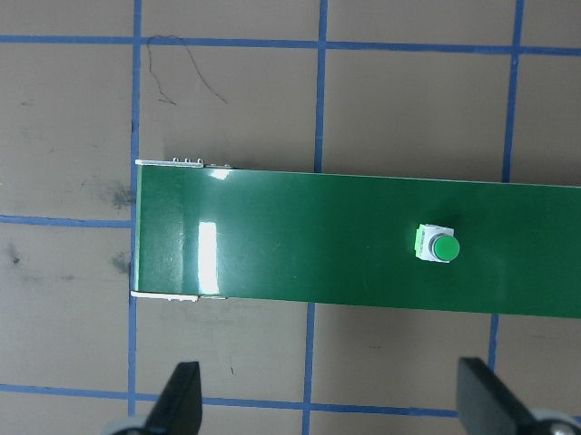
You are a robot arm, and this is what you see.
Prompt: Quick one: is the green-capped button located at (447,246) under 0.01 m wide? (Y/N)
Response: N.

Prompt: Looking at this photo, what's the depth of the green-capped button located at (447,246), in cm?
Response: Approximately 42.1 cm.

